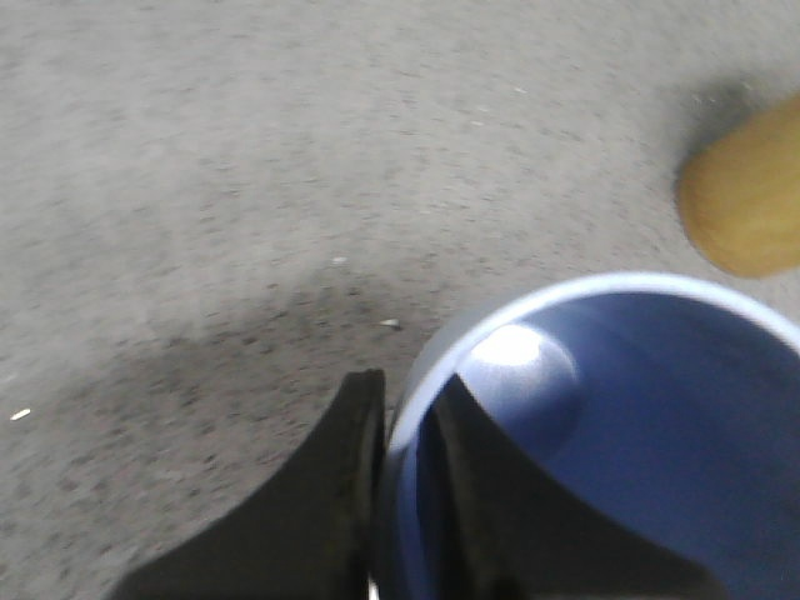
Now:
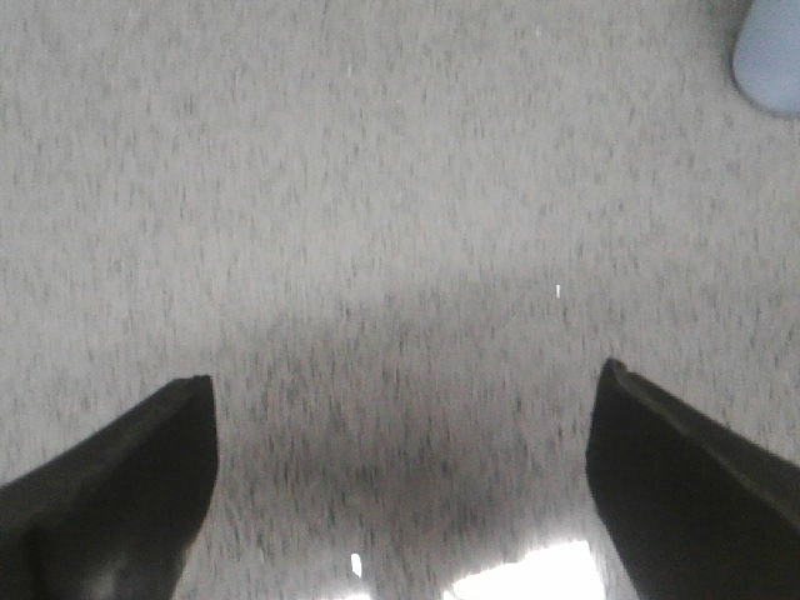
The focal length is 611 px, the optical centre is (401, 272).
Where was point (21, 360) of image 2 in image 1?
out of view
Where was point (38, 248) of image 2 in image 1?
out of view
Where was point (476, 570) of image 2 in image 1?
out of view
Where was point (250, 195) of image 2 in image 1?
out of view
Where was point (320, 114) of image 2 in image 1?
out of view
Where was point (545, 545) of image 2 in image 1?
out of view
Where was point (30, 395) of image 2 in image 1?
out of view
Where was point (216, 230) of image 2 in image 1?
out of view
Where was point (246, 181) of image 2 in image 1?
out of view
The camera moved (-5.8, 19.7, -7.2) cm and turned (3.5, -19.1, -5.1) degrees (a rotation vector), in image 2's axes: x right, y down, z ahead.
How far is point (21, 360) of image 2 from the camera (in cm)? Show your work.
Same point in image 1: out of view, so can't triangulate
Depth by eye ≈ 26.6 cm
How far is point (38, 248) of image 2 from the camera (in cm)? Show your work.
Same point in image 1: out of view, so can't triangulate
Depth by eye ≈ 28.3 cm
